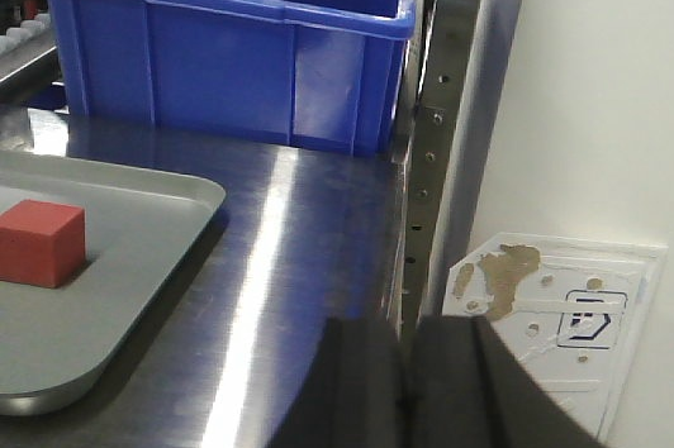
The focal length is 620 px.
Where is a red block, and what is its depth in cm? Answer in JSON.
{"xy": [42, 242], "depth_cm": 33.5}
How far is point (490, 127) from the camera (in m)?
0.84
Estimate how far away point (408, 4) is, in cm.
61.7
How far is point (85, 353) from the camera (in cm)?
30.6
